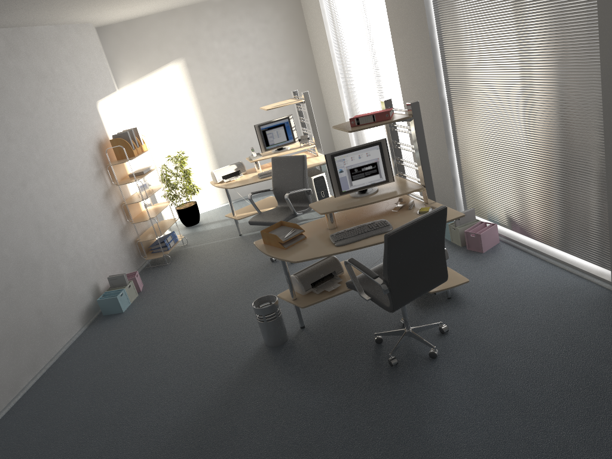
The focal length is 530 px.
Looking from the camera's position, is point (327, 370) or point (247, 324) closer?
point (327, 370)

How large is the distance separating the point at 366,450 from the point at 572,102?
108 inches

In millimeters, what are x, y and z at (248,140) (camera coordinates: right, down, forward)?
(-909, -1413, 8436)

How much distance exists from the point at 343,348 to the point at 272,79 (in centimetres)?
542

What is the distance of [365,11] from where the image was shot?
20.7ft

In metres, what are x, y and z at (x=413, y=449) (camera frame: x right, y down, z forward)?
(0.60, 1.23, 2.96)

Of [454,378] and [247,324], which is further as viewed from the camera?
[247,324]

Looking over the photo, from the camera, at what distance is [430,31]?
16.6 ft

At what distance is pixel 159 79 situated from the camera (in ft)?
25.6

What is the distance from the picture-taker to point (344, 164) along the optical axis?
14.2 feet

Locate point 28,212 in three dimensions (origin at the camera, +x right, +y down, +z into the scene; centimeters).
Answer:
(-264, -16, 505)

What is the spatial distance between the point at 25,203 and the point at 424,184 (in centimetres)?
369

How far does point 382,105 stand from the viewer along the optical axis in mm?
4508

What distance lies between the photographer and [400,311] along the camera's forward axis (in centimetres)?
432

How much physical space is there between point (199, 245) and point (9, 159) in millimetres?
2653

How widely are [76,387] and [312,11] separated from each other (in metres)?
5.96

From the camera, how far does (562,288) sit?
4038 millimetres

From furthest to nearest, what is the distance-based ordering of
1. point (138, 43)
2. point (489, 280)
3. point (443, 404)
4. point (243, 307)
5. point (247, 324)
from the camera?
point (138, 43), point (243, 307), point (247, 324), point (489, 280), point (443, 404)

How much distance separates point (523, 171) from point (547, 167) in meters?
0.30

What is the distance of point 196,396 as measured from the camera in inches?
155

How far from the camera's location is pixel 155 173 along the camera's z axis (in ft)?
26.7

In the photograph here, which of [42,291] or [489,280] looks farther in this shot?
[42,291]

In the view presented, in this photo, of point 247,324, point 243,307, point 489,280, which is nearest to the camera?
point 489,280
